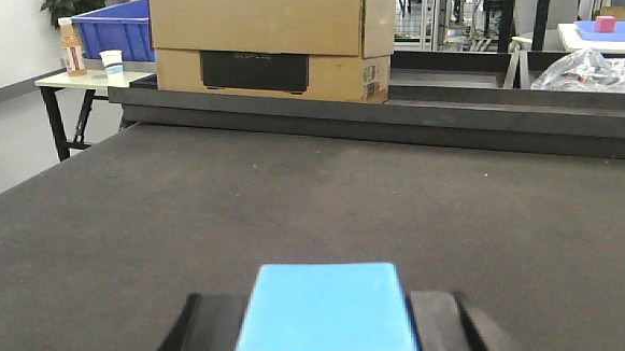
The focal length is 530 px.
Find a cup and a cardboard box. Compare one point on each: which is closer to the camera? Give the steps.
Cup: at (112, 58), depth ≈ 173.4 cm
Cardboard box: at (294, 40), depth ≈ 102.6 cm
Compare the depths: 102.6 < 173.4
Answer: cardboard box
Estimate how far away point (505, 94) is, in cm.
112.9
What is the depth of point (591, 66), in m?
1.503
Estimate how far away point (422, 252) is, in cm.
68.0
